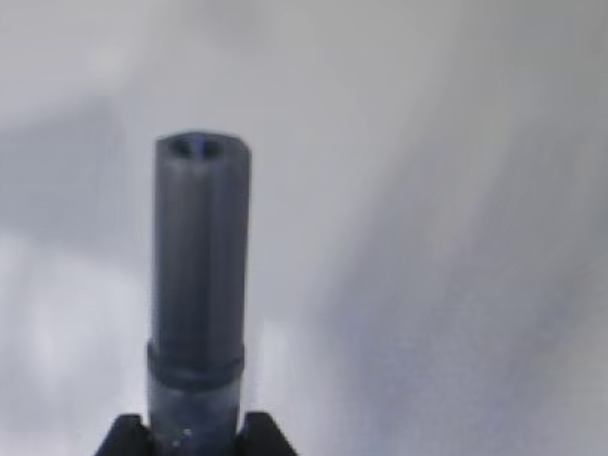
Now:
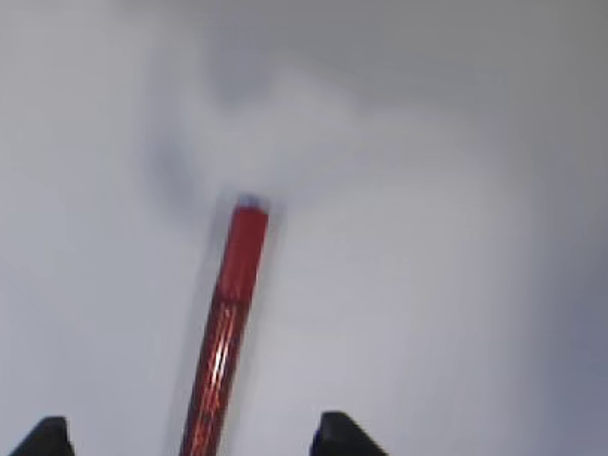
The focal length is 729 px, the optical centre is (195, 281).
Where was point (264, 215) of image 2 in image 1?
out of view
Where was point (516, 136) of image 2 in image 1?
[245, 142]
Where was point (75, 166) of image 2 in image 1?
out of view
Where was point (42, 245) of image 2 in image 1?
out of view
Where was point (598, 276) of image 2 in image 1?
[333, 349]
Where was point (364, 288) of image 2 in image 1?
[24, 330]
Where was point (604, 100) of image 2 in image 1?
[360, 110]
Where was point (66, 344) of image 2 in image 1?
out of view
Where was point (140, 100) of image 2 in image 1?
out of view
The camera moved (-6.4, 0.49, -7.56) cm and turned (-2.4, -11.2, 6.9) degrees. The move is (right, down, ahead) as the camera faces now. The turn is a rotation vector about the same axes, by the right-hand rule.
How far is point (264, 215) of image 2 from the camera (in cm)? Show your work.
Same point in image 1: out of view, so can't triangulate
Depth by eye ≈ 24.9 cm
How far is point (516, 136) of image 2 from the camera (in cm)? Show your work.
Same point in image 1: (245, 142)
Lens distortion: small
With the camera's turn undone = (245, 142) rotated by (2.4, 11.2, -6.9) degrees = (373, 91)
Shift in x = 373 - 516 = -143 px
Pixels from centre = 373 - 195 = 178 px
Depth = (focal length × move right - pixels from centre × move ahead) / shift = (729 × (-6.4) - 178 × (-7.56)) / (-143) = (-4665.6 - (-1345.68)) / (-143) = -3319.92 / (-143) = 23.2 cm
